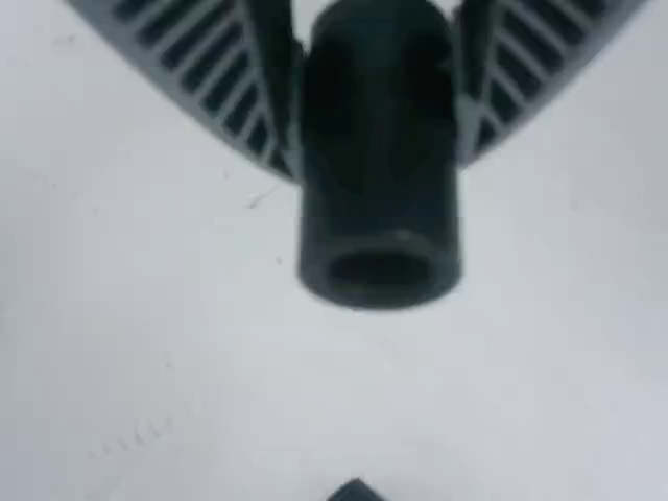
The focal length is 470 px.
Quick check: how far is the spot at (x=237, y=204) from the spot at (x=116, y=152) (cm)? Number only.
5.0

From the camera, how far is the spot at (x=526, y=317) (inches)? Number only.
8.4

